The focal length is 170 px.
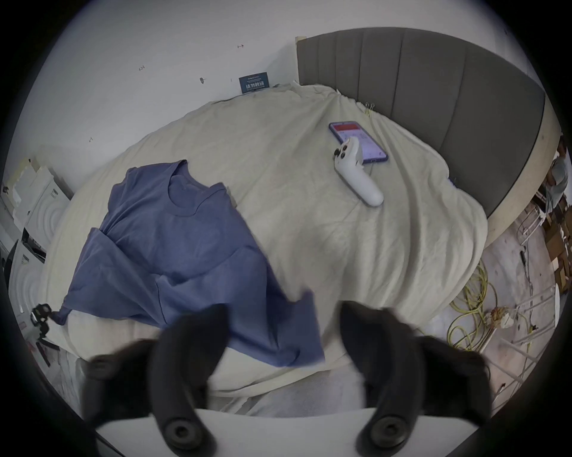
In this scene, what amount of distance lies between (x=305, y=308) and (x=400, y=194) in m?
0.228

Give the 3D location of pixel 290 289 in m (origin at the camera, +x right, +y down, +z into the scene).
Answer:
(0.005, 0.068, 0.182)

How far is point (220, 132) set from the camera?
415 mm

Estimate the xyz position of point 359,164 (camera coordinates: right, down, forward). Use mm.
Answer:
(114, -101, 236)

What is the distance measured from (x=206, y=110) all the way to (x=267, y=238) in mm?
839

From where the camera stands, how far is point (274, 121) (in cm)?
39.6

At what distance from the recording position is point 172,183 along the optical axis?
1.008 ft

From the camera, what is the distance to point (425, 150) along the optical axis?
0.233 m

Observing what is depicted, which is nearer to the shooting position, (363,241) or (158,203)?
(363,241)

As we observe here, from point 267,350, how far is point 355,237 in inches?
6.55

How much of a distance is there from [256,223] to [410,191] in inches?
9.86

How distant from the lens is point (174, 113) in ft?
2.500

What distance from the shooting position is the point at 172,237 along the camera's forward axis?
9.21 inches

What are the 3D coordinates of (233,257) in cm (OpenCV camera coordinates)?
(-6.3, 3.4, 19.4)

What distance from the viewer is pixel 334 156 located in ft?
0.979

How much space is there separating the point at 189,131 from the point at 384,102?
25.25 inches

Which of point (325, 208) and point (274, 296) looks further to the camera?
point (325, 208)

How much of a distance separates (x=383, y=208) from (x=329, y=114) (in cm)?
32.5

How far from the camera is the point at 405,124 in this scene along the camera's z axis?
28.2 centimetres

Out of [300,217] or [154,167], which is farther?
[154,167]

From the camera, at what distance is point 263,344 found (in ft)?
0.444

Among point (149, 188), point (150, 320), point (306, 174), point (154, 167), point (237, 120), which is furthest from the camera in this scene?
point (237, 120)

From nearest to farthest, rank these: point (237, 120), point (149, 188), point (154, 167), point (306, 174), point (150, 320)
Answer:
point (150, 320)
point (306, 174)
point (149, 188)
point (154, 167)
point (237, 120)
